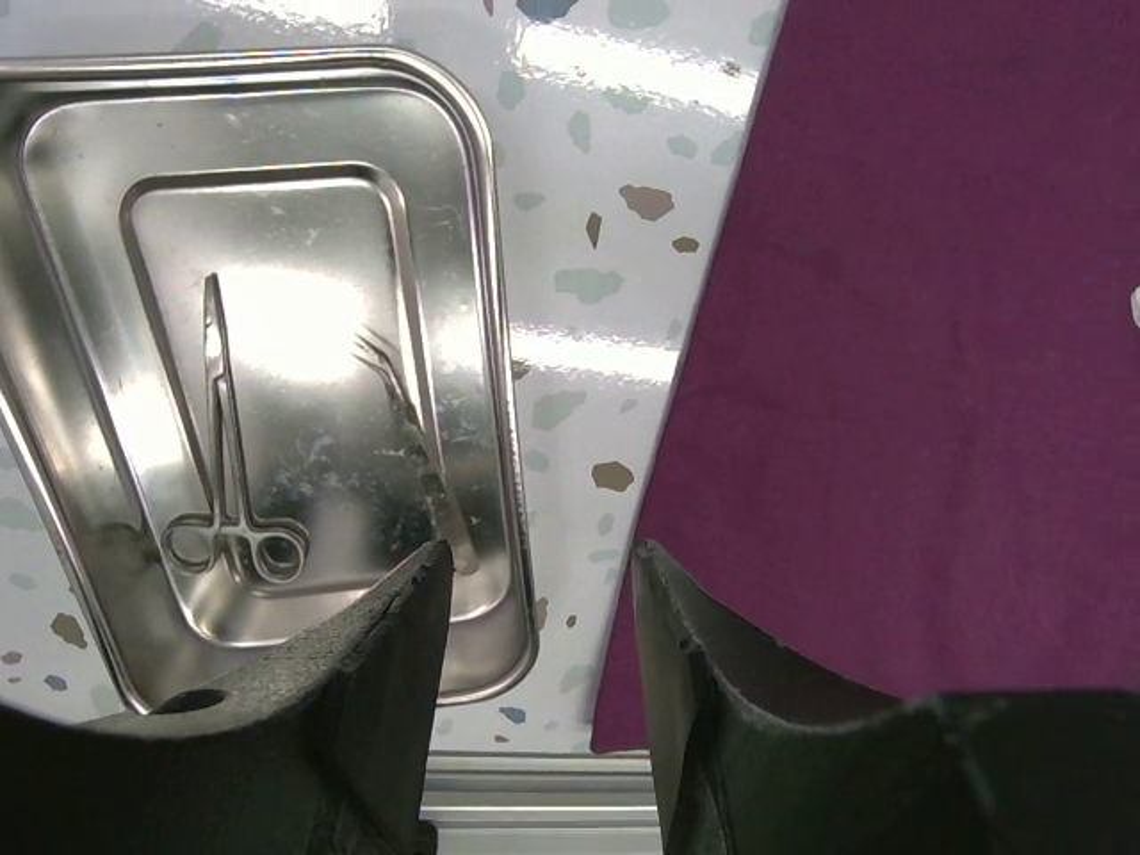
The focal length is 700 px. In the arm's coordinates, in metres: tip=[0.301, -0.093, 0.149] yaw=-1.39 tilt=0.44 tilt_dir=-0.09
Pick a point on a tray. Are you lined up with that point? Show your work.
Tray: at (317, 182)
Going straight down, the gripper lands at: (516, 387)
Gap right in the picture ≈ -0.065 m
Gap up in the picture ≈ 0.064 m
Picture right, in the arm's axes = (cos(yaw), sin(yaw)) = (cos(-1.39), sin(-1.39)) = (0.180, -0.984)
Picture up, in the arm's axes = (-sin(yaw), cos(yaw)) = (0.984, 0.180)
Move = gap right * picture right + gap up * picture up = -0.065 * (0.180, -0.984) + 0.064 * (0.984, 0.180) = (0.051, 0.075) m
Goal = tip + move = (0.301, -0.093) + (0.051, 0.075) = (0.352, -0.018) m
Distance to move = sqrt(0.051^2 + 0.075^2) = 0.091 m
Lined up (within 0.02 m)? 0.091 >= 0.02, so no
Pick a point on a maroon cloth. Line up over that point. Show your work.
Maroon cloth: at (896, 472)
Going straight down, the gripper lands at: (516, 387)
Gap right in the picture ≈ 0.176 m
Gap up in the picture ≈ -0.062 m
Picture right, in the arm's axes = (cos(yaw), sin(yaw)) = (cos(-1.39), sin(-1.39)) = (0.180, -0.984)
Picture up, in the arm's axes = (-sin(yaw), cos(yaw)) = (0.984, 0.180)
Move = gap right * picture right + gap up * picture up = 0.176 * (0.180, -0.984) + (-0.062) * (0.984, 0.180) = (-0.029, -0.184) m
Goal = tip + move = (0.301, -0.093) + (-0.029, -0.184) = (0.272, -0.277) m
Distance to move = sqrt((-0.029)^2 + (-0.184)^2) = 0.186 m
Lined up before the move (within 0.02 m)? 0.186 >= 0.02, so no
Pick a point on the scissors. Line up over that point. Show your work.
Scissors: at (196, 538)
Going straight down, the gripper lands at: (516, 387)
Gap right in the picture ≈ -0.132 m
Gap up in the picture ≈ -0.076 m
Picture right, in the arm's axes = (cos(yaw), sin(yaw)) = (cos(-1.39), sin(-1.39)) = (0.180, -0.984)
Picture up, in the arm's axes = (-sin(yaw), cos(yaw)) = (0.984, 0.180)
Move = gap right * picture right + gap up * picture up = -0.132 * (0.180, -0.984) + (-0.076) * (0.984, 0.180) = (-0.099, 0.116) m
Goal = tip + move = (0.301, -0.093) + (-0.099, 0.116) = (0.202, 0.023) m
Distance to move = sqrt((-0.099)^2 + 0.116^2) = 0.153 m
Lined up before the move (within 0.02 m)? 0.153 >= 0.02, so no
